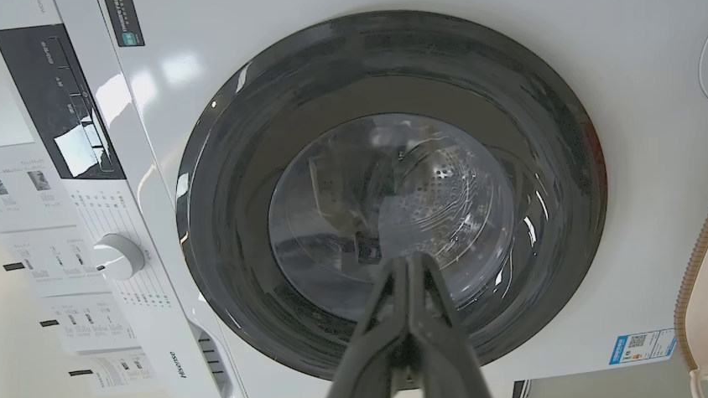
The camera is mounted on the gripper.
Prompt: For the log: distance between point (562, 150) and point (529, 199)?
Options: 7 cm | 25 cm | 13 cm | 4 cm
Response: 7 cm

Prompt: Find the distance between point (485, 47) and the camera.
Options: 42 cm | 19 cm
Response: 42 cm

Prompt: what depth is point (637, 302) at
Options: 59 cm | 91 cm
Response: 59 cm

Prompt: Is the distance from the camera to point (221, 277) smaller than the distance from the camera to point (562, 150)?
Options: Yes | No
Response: No

